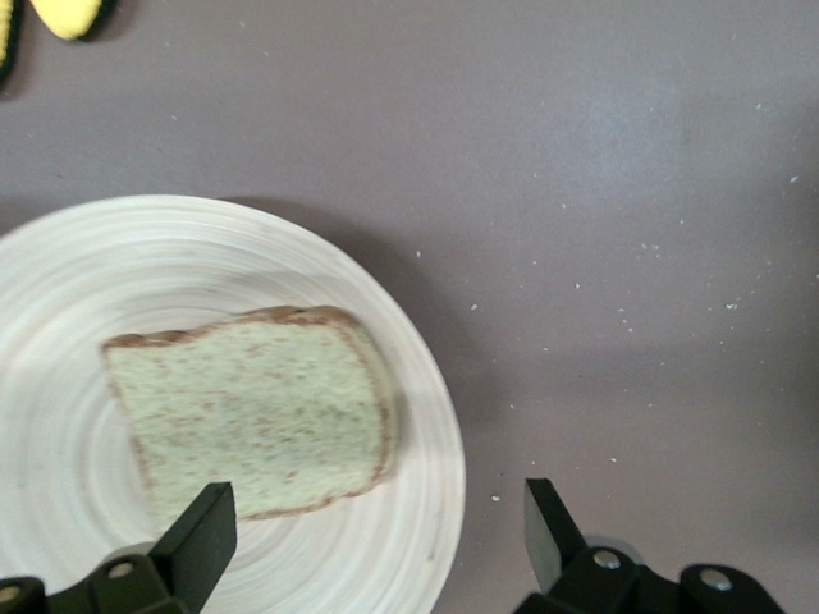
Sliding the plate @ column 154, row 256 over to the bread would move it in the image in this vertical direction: down.
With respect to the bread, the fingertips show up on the right side of the frame.
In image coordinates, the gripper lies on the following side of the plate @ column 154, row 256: right.
